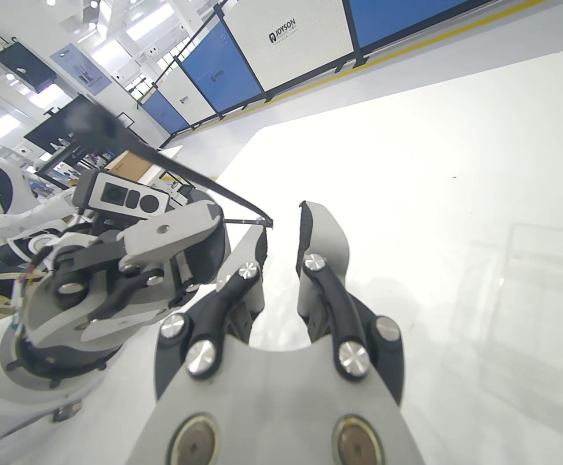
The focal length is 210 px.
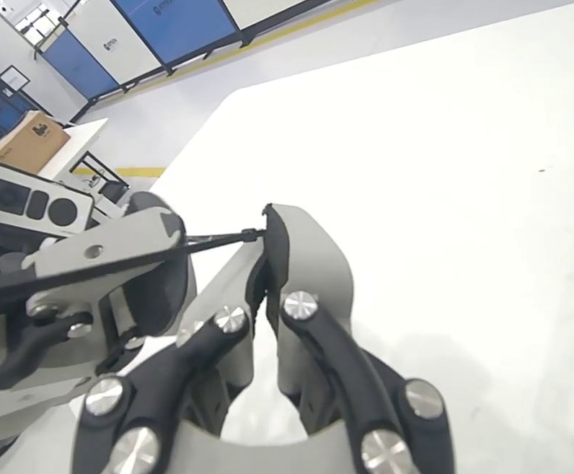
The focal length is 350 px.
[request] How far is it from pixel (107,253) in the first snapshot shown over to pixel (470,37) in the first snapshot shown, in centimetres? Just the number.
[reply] 223
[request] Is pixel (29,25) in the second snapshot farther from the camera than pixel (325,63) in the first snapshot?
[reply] Yep
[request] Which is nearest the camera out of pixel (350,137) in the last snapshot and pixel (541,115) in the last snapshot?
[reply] pixel (541,115) in the last snapshot
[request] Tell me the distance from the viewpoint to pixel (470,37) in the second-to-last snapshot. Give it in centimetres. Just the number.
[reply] 134
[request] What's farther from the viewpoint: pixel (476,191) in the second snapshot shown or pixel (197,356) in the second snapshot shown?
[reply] pixel (476,191) in the second snapshot shown
